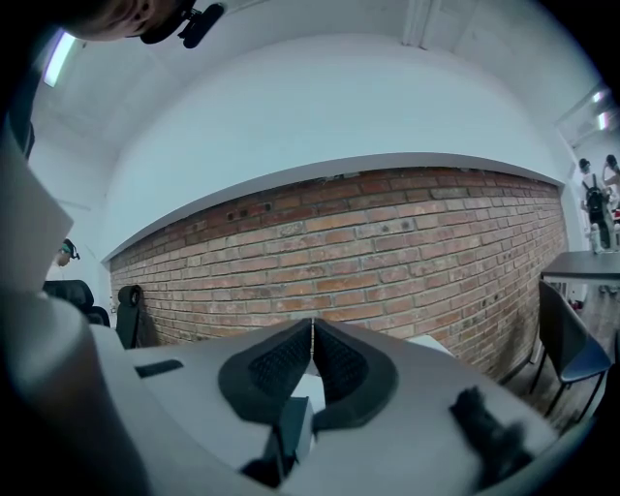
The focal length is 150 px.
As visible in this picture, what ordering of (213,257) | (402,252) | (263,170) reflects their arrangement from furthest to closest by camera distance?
(213,257) > (402,252) > (263,170)

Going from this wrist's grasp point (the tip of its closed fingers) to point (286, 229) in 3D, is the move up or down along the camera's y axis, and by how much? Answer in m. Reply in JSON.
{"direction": "up", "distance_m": 0.129}

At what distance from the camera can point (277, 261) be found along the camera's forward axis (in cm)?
57.1

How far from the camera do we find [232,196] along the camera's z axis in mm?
551

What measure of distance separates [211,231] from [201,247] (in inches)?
4.25

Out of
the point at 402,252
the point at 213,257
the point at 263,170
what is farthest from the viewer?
the point at 213,257

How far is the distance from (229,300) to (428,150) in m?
1.009

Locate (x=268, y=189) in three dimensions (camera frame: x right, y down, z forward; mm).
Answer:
(-189, -258, 606)

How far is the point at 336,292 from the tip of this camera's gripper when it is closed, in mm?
445

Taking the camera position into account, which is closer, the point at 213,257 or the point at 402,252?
the point at 402,252

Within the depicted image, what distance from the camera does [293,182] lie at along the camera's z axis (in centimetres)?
54.0

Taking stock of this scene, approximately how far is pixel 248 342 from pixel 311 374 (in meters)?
0.481

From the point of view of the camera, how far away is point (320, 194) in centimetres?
57.0

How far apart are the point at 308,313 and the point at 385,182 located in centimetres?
60.6

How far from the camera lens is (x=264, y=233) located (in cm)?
59.1

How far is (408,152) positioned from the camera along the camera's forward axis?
0.395 m

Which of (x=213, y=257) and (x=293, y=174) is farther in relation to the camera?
(x=213, y=257)

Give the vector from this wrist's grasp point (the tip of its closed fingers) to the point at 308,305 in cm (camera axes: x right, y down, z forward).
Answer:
(-0.6, 16.8, 43.0)

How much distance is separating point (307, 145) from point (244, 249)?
1.569 ft

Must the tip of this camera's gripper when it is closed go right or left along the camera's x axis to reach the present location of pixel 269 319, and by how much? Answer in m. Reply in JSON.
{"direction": "left", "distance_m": 0.166}

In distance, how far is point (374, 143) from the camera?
0.412 metres

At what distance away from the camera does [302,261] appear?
55.6 cm

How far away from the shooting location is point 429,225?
49.4cm

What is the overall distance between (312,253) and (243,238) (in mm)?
311

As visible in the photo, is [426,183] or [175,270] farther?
[175,270]

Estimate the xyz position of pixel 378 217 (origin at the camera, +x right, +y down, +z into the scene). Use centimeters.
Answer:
(25.5, -11.7, 52.8)

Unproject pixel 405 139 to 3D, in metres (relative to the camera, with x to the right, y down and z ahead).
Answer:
(0.333, -0.389, 0.397)
